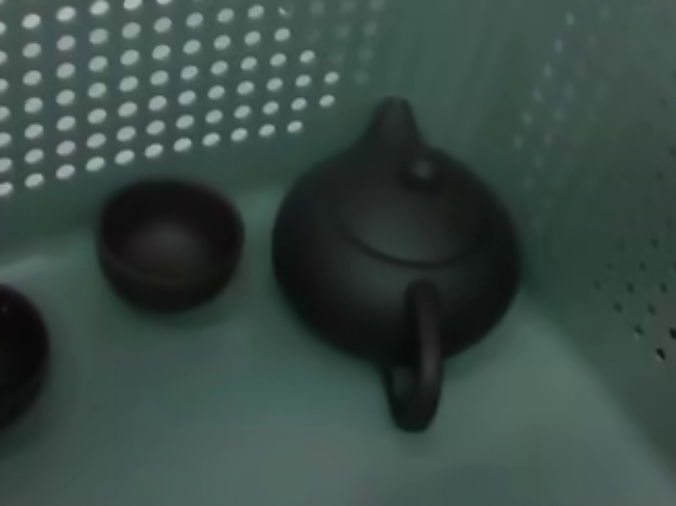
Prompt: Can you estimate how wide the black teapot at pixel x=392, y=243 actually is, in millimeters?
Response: around 82 millimeters

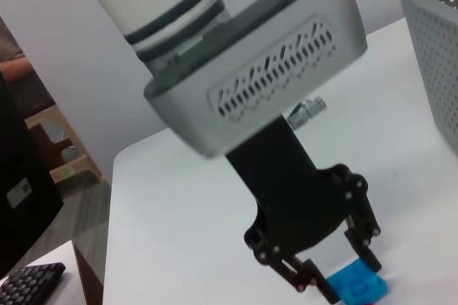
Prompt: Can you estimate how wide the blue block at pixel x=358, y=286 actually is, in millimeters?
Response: around 30 millimeters

